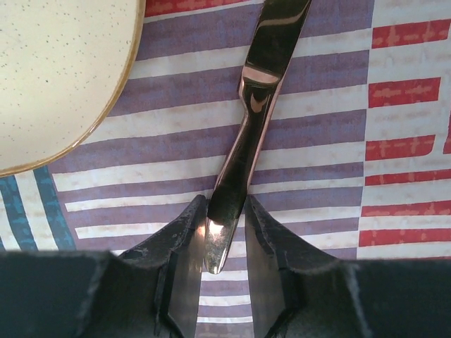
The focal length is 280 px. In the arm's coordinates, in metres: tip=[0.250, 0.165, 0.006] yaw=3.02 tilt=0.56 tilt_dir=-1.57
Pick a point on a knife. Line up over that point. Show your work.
Knife: at (282, 17)
Going straight down, the gripper lands at: (224, 200)
Gap right in the picture: about 0.026 m
Gap up in the picture: about 0.088 m
Picture right, in the arm's axes = (cos(yaw), sin(yaw)) = (cos(3.02), sin(3.02)) = (-0.993, 0.121)
Picture up, in the arm's axes = (-sin(yaw), cos(yaw)) = (-0.121, -0.993)
Move = gap right * picture right + gap up * picture up = 0.026 * (-0.993, 0.121) + 0.088 * (-0.121, -0.993) = (-0.036, -0.084) m
Target = tip + move = (0.250, 0.165) + (-0.036, -0.084) = (0.214, 0.081) m
Distance to move = sqrt((-0.036)^2 + (-0.084)^2) = 0.091 m
Already lined up (within 0.02 m)? 0.091 >= 0.02, so no
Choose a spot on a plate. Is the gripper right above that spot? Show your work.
Plate: at (69, 51)
Going straight down, the gripper lands at: (224, 200)
Gap right in the picture: about -0.067 m
Gap up in the picture: about 0.074 m
Picture right, in the arm's axes = (cos(yaw), sin(yaw)) = (cos(3.02), sin(3.02)) = (-0.993, 0.121)
Picture up, in the arm's axes = (-sin(yaw), cos(yaw)) = (-0.121, -0.993)
Move = gap right * picture right + gap up * picture up = -0.067 * (-0.993, 0.121) + 0.074 * (-0.121, -0.993) = (0.058, -0.082) m
Target = tip + move = (0.250, 0.165) + (0.058, -0.082) = (0.308, 0.083) m
Distance to move = sqrt(0.058^2 + (-0.082)^2) = 0.100 m
Lined up (within 0.02 m)? 0.100 >= 0.02, so no
